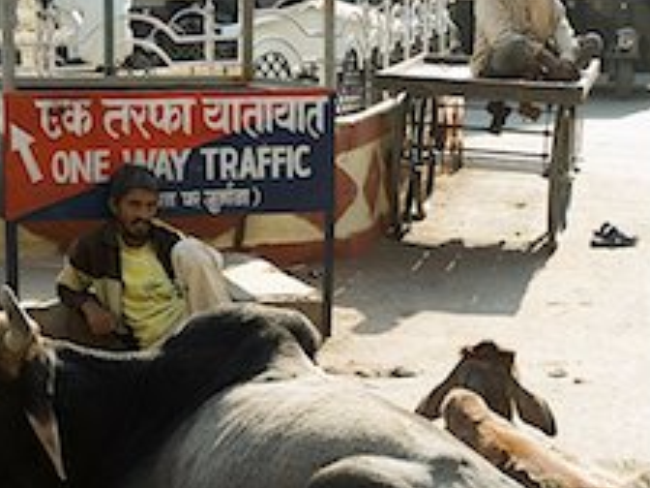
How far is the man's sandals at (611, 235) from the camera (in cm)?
1047.7
